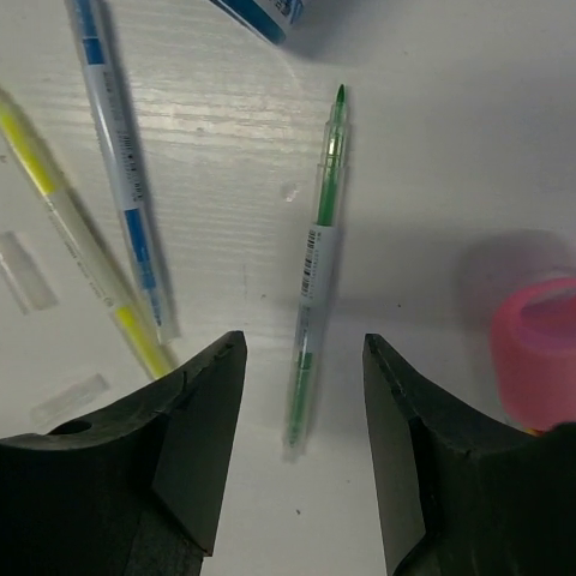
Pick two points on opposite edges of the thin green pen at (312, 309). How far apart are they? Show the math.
Actual size: about 14.8 cm
Edges: (291, 459), (344, 87)
Apparent size = sqrt((344 - 291)^2 + (459 - 87)^2) = 376 px
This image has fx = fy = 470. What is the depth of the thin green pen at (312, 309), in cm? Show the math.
Distance = focal length * actual size / apparent size = 470 * 14.8 / 376 = 18.5 cm
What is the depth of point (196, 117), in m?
0.163
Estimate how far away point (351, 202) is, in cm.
16.7
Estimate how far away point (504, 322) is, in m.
0.152
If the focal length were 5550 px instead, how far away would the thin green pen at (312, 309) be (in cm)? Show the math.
Distance = focal length * actual size / apparent size = 5550 * 14.8 / 376 = 218.5 cm
